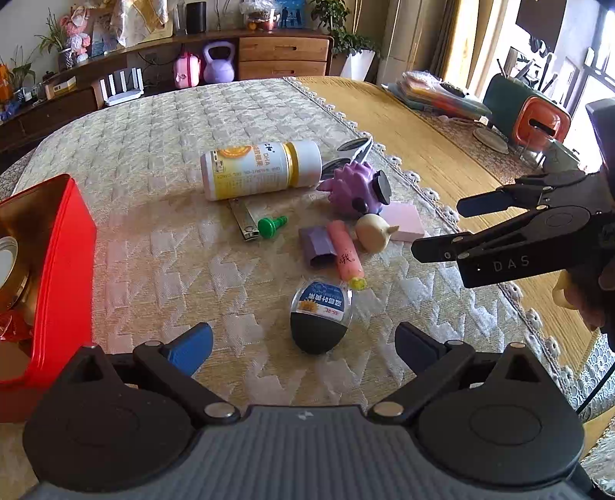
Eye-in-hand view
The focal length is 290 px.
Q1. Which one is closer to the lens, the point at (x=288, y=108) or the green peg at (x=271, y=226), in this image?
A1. The green peg at (x=271, y=226)

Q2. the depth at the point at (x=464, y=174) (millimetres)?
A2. 343 mm

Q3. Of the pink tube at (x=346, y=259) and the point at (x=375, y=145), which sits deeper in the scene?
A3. The point at (x=375, y=145)

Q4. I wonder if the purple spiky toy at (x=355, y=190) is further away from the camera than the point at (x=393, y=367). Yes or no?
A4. Yes

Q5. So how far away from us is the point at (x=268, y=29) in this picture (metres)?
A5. 1.238 m

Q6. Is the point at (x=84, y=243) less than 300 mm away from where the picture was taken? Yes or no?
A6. Yes

